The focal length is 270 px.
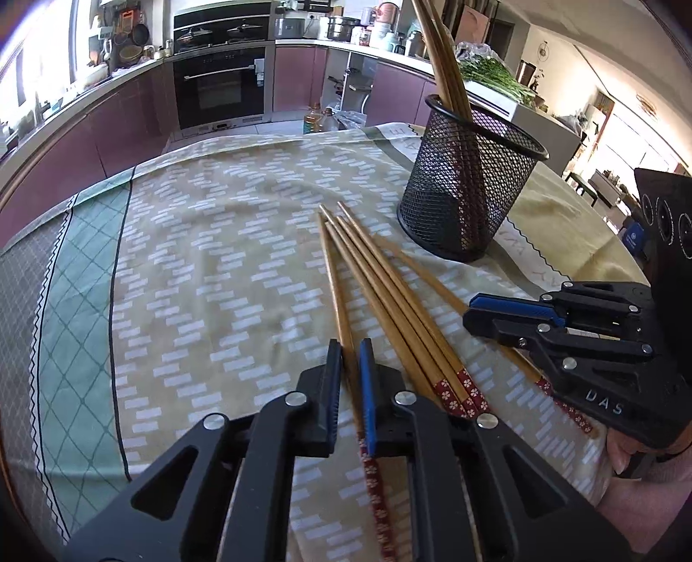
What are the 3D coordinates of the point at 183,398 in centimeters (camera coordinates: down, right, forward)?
(5.5, -7.7, 9.7)

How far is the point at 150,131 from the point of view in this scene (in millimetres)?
1137

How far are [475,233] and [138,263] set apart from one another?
22.5 centimetres

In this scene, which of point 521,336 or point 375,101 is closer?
point 521,336

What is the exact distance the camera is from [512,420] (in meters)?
0.111

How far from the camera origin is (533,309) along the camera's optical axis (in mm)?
119

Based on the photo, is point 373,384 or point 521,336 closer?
point 373,384

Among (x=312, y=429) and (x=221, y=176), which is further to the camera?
(x=221, y=176)

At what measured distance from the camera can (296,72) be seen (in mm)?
1643

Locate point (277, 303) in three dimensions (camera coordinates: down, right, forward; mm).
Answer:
(13, -38, 138)

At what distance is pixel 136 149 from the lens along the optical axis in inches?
36.53

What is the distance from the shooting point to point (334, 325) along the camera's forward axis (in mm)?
135

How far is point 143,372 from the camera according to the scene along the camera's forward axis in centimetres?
9.9

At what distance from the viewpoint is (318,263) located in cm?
15.8

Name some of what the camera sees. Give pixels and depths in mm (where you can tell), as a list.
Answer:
- black mesh holder [467,190]
- beige patterned cloth [216,260]: 148 mm

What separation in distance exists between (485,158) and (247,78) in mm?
2236

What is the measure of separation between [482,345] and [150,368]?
0.182 meters

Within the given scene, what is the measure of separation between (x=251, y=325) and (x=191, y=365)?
0.038 m
